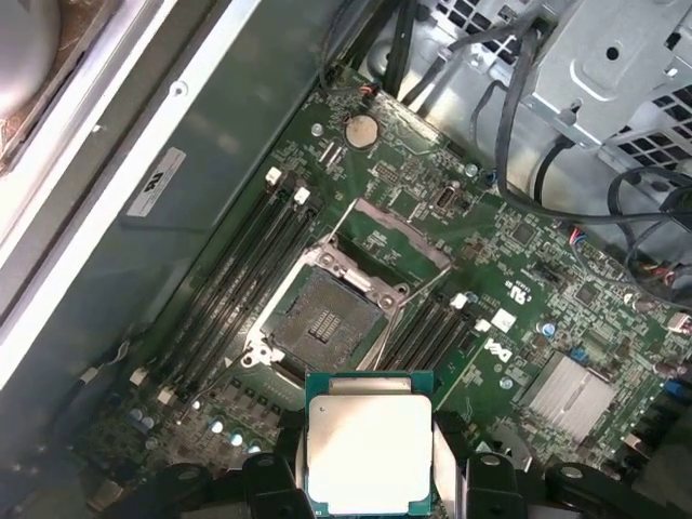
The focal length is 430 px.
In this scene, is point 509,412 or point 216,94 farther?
point 509,412

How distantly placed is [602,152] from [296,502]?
0.994 feet

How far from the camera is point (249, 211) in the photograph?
0.27 m

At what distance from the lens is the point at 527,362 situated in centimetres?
28.4

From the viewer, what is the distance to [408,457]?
14.3cm

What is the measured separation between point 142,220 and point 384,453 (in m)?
0.13

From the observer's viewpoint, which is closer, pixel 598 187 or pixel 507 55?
pixel 507 55

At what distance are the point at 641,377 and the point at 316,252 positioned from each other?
23.5cm

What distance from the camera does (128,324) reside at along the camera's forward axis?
246mm

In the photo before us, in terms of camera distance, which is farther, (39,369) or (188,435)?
(188,435)

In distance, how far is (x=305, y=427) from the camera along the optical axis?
0.14m

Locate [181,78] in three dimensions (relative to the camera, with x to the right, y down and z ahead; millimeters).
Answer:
(-47, -54, 122)

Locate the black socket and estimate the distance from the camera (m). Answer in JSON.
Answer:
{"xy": [325, 318], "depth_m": 0.276}

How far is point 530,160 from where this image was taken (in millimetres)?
289

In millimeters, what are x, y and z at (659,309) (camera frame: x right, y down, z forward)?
(211, 30, 284)

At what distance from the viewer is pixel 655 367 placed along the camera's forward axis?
0.934 feet

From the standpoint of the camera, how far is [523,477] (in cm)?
10.6

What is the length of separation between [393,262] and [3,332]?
20.3 centimetres
